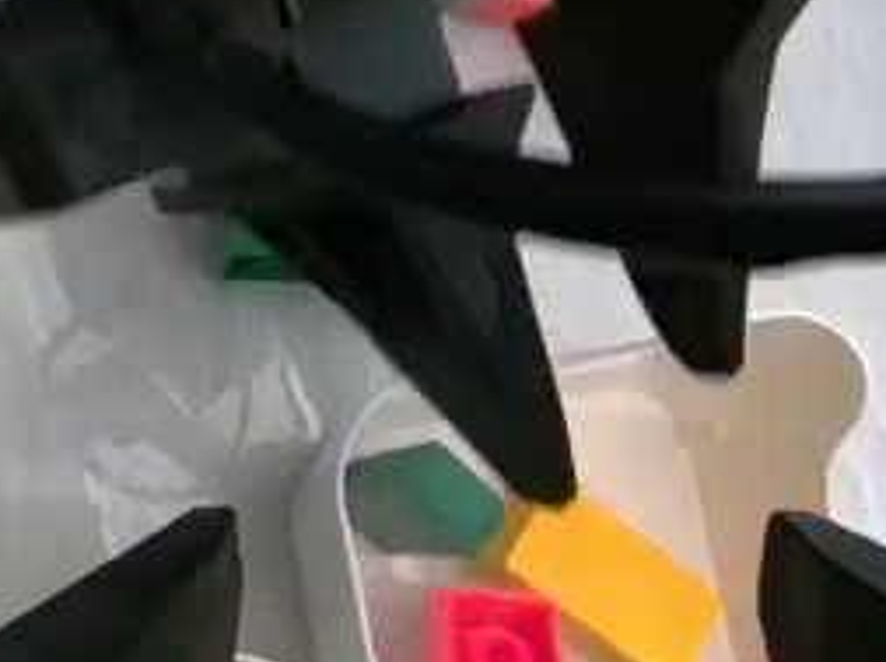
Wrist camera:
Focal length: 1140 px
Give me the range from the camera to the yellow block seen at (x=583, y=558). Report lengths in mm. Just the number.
301
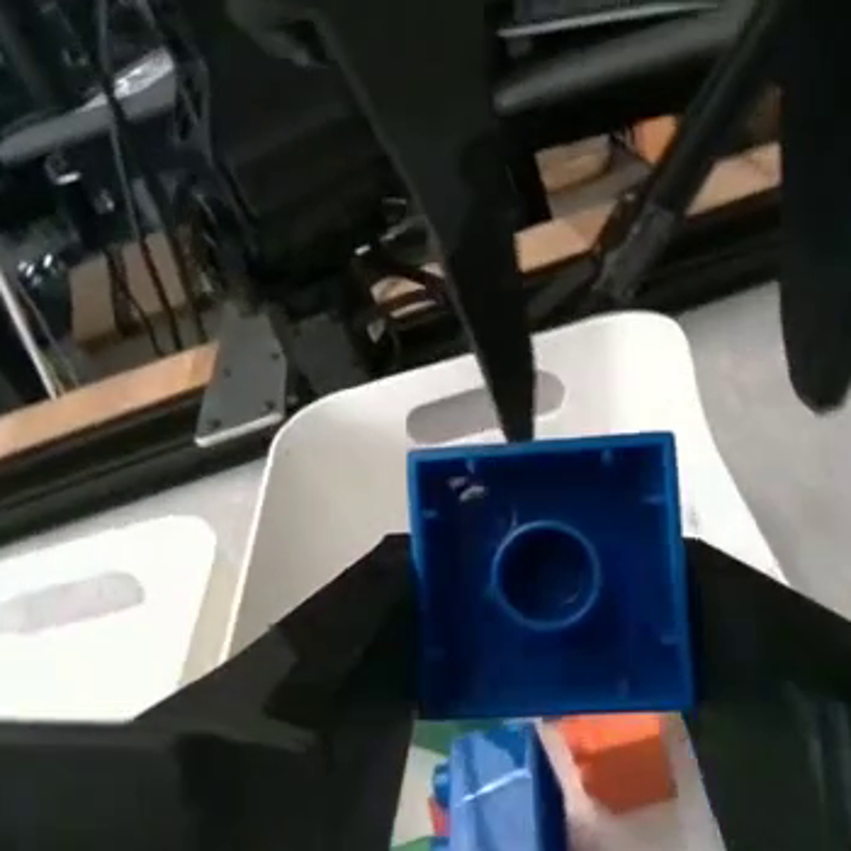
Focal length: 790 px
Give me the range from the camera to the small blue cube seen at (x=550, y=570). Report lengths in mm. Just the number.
99
